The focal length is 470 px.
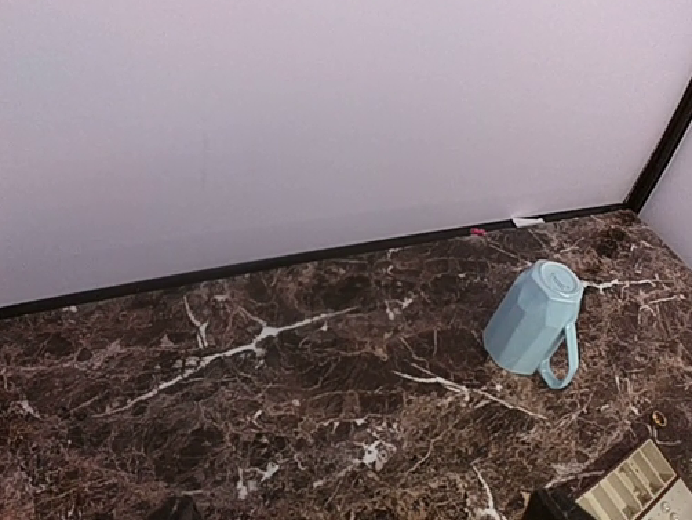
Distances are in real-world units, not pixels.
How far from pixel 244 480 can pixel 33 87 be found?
1.219 ft

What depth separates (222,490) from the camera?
344 mm

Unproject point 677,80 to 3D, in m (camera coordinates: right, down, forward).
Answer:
(0.594, -0.327, 0.666)

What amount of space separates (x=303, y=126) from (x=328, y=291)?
18.2cm

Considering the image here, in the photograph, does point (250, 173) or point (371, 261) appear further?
point (371, 261)

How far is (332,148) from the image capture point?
50.0 cm

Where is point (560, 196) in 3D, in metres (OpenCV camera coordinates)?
(0.367, -0.110, 0.753)

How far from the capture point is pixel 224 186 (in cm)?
47.6

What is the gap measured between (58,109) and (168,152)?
115 mm

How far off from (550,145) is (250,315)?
492mm

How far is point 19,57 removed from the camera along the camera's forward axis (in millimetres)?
297

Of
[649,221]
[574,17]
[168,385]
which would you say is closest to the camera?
[168,385]

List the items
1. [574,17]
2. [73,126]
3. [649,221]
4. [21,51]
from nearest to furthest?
[21,51] < [73,126] < [574,17] < [649,221]

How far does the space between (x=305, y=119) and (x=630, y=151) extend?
63.8cm

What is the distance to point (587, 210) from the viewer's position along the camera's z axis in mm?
798

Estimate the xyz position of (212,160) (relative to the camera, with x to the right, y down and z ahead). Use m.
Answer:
(-0.131, -0.098, 0.450)

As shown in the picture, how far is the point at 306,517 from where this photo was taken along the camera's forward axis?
340 millimetres

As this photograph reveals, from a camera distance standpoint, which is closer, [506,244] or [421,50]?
[421,50]

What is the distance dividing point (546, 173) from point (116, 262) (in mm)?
617

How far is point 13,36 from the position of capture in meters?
0.283

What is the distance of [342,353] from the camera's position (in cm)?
46.7

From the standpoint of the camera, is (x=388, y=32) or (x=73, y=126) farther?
(x=388, y=32)

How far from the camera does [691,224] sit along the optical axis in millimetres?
764
